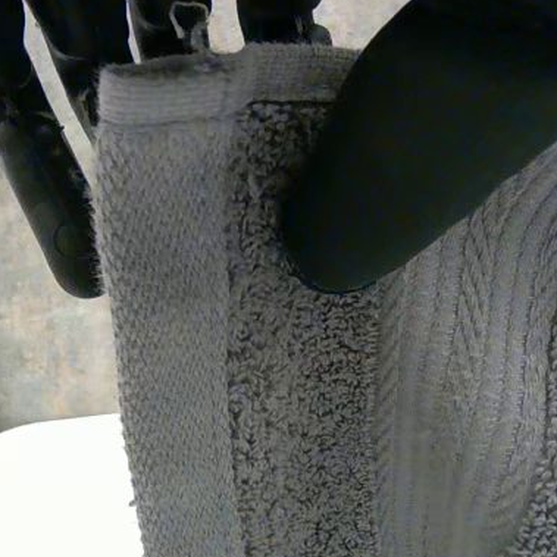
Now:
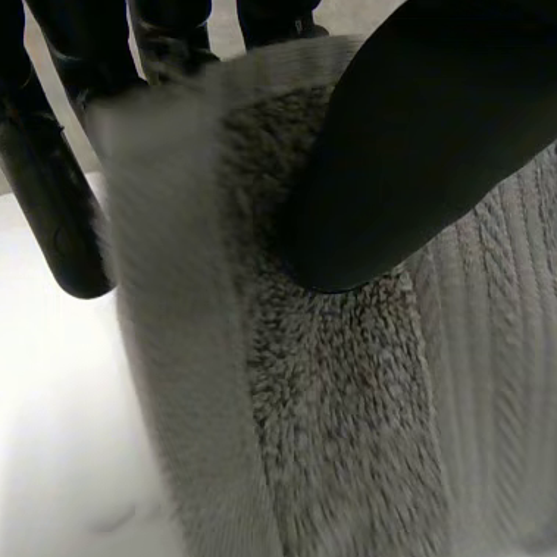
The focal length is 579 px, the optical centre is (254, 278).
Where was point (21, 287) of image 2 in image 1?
[116, 543]
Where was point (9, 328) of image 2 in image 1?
out of view
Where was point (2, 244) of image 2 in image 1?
[113, 477]
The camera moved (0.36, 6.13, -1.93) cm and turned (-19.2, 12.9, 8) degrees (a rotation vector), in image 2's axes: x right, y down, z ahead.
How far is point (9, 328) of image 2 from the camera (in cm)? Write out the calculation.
In image 1: out of view, so can't triangulate
Estimated depth ≈ 39.1 cm
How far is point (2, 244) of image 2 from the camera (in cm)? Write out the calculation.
In image 1: (113, 477)
Lens distortion: small
With the camera's turn undone = (113, 477) rotated by (19.2, -12.9, -8) degrees = (-5, 310)
Disparity in y = 310 − 244 = 66 px
Pixels from centre = 310 − 278 = 32 px
Depth = (focal length × move down − pixels from centre × move ahead) ÷ disparity = (579 × 6.13 − 32 × (-1.93)) ÷ 66 = (3549.27 − (-61.76)) ÷ 66 = 3611.03 ÷ 66 = 54.7 cm
